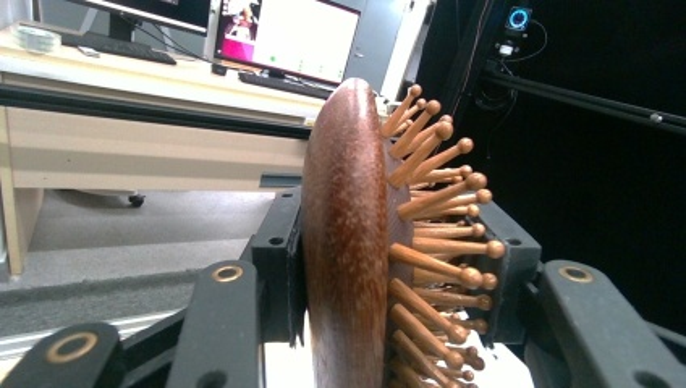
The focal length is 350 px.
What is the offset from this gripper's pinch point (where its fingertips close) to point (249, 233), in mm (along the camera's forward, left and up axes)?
(1638, 479, -192)

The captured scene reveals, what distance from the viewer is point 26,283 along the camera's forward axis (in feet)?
3.716

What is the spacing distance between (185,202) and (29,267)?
72.9 cm

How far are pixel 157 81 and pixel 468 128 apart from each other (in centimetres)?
111.9

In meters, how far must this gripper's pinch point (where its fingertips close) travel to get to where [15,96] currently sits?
0.941

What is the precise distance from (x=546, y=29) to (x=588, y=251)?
0.751m

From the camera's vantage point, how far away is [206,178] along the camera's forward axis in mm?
1358

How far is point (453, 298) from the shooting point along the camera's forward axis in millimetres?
84

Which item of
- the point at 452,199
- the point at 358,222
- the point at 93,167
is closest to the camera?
the point at 358,222

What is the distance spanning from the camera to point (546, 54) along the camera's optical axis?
1.182 metres

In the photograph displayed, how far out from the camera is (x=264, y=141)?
139.3 centimetres

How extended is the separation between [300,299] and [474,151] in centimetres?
146.3

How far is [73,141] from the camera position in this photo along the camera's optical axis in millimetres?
1084

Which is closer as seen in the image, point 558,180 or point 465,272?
point 465,272

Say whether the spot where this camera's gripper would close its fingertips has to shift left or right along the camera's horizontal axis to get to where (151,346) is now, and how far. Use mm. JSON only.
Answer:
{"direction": "left", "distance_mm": 45}

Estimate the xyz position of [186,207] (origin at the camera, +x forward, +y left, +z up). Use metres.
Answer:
(1.810, 0.813, -0.072)

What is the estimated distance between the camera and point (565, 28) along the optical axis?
1.129 metres

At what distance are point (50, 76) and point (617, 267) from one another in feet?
5.503

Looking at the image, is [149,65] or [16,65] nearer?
[16,65]

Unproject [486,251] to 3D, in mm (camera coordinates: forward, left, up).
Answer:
(80, -32, -13)

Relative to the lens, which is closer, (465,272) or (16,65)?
(465,272)

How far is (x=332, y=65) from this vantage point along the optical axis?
1678 mm

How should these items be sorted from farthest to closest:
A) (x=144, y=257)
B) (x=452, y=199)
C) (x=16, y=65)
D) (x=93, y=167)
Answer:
(x=144, y=257) → (x=93, y=167) → (x=16, y=65) → (x=452, y=199)

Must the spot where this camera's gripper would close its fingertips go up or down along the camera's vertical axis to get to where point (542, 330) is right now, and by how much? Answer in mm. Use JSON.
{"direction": "down", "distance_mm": 21}

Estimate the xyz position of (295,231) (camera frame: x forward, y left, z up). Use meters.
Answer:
(0.087, 0.012, -0.009)

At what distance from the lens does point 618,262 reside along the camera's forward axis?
3.371 feet

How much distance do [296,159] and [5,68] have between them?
91.5 centimetres
